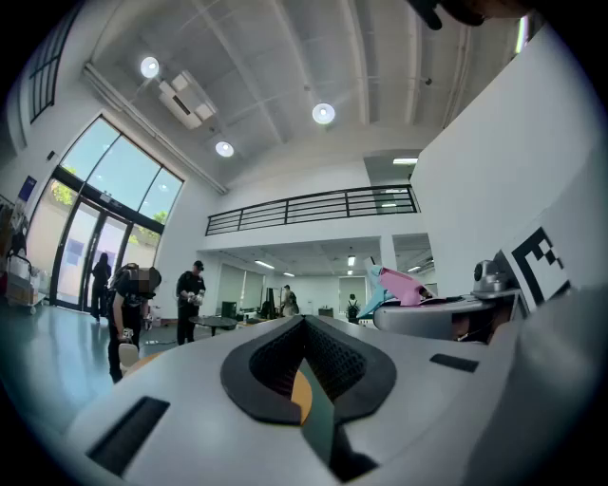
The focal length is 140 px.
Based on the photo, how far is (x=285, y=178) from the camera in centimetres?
201.2

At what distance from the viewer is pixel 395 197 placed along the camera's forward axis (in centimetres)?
148.1

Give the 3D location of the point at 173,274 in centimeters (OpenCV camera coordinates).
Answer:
(-187.0, 36.7, 162.3)

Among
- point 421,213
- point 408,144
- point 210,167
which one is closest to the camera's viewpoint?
point 421,213

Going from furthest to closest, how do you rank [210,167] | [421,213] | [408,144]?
[210,167], [408,144], [421,213]

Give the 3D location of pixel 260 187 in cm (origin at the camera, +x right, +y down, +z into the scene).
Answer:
(-68.0, -99.1, 212.4)

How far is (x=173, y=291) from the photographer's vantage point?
5.220ft

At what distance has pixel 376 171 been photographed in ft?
6.685

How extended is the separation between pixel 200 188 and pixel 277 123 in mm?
1684

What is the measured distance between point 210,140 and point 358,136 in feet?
7.843

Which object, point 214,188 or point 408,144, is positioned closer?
point 408,144

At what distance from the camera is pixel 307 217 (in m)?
1.738

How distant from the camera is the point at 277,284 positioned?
3898mm

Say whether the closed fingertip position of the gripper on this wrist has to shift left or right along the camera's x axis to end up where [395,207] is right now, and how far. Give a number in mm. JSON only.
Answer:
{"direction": "right", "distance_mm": 1060}

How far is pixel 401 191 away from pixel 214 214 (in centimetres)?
297.8

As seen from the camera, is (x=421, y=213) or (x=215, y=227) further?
(x=215, y=227)

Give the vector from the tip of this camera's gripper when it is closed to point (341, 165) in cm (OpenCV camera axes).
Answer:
(52.3, -122.4, 167.9)

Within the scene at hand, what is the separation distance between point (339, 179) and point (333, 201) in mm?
354

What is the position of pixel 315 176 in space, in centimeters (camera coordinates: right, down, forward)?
(17.5, -102.7, 186.3)

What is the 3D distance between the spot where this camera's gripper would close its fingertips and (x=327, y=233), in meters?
1.446

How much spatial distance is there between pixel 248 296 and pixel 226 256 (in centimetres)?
124.5

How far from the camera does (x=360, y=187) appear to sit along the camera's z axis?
63.19 inches

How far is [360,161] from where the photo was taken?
1.722 meters

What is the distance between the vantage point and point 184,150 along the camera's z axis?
1.547 meters

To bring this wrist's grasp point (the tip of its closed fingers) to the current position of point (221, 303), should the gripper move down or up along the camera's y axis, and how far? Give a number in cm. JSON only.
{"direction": "down", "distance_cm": 102.9}

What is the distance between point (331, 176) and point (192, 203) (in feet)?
7.227

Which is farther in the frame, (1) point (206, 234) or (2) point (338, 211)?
(1) point (206, 234)
